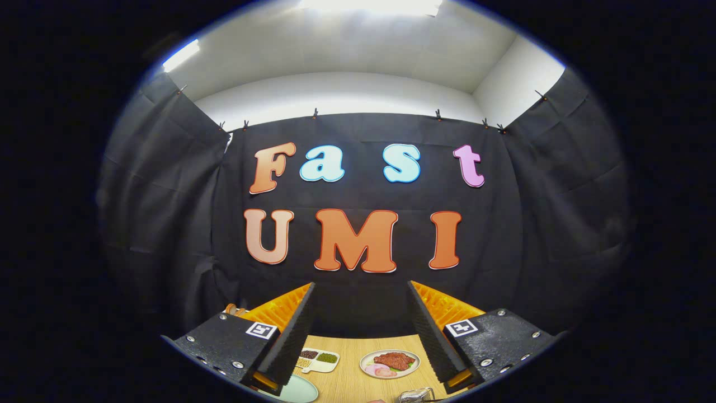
Q1. Who's farther from the camera here, the spot at (372, 315) or the spot at (328, 89)? Answer in a sentence.
A1. Comparing the spot at (328, 89) and the spot at (372, 315), the more distant object is the spot at (328, 89).

Q2. Report the point-to-point distance between the spot at (453, 285) and the spot at (328, 89). Answer in a sentence.
A2. The spot at (453, 285) and the spot at (328, 89) sit about 1686 millimetres from each other.

Q3. Compared with the spot at (260, 198), is the spot at (453, 285) closer to the camera? Write 1 for yes and 0 for no.
A3. 1

Q4. What distance is the spot at (373, 208) from the camera at? Answer in a sentence.
A4. The spot at (373, 208) sits 809 millimetres from the camera.

Q5. How far does the camera sit from the spot at (283, 135)? Answer in a sentence.
A5. The spot at (283, 135) lies at roughly 925 millimetres from the camera.

Q6. Distance of the spot at (271, 196) from the lens? Answer in a sentence.
A6. Seen from the camera, the spot at (271, 196) lies at a depth of 851 millimetres.

Q7. How far is the spot at (260, 198) located from the spot at (373, 208)? Answer in a sentence.
A7. From the spot at (260, 198) to the spot at (373, 208) it is 586 millimetres.

